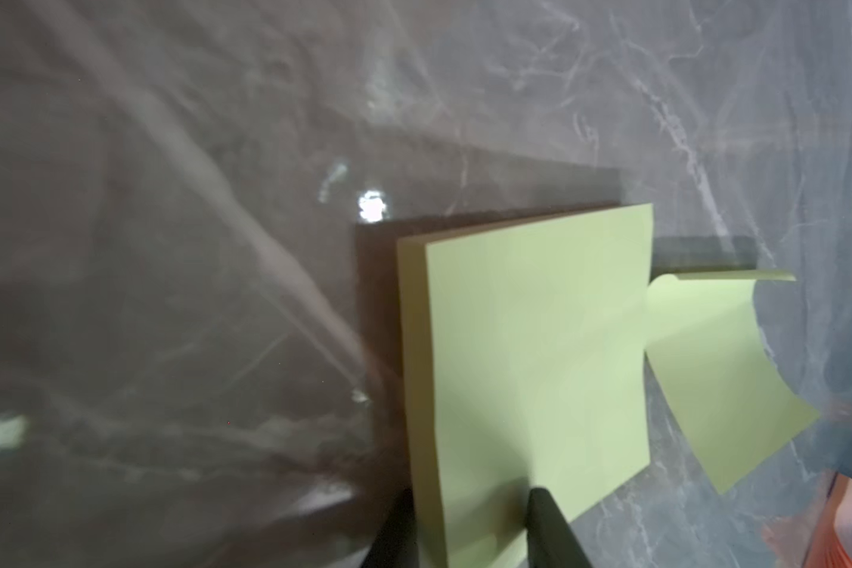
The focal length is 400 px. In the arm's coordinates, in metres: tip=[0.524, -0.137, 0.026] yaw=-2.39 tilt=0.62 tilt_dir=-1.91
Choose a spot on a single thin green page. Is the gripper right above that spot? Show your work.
Single thin green page: pixel (715, 376)
Where the gripper would land: (476, 509)
Error right in the image ≈ 0.100 m
Error up in the image ≈ 0.008 m
Image right, in the arm's axes = (cos(yaw), sin(yaw)) = (cos(-2.39), sin(-2.39)) = (-0.731, -0.683)
Image up, in the arm's axes = (-sin(yaw), cos(yaw)) = (0.683, -0.731)
Move = error right * image right + error up * image up = 0.100 * (-0.731, -0.683) + 0.008 * (0.683, -0.731) = (-0.068, -0.074) m
Goal = tip + move = (0.524, -0.137) + (-0.068, -0.074) = (0.456, -0.211) m
Distance to move = sqrt((-0.068)^2 + (-0.074)^2) = 0.100 m
Lined up (within 0.02 m)? 0.100 >= 0.02, so no
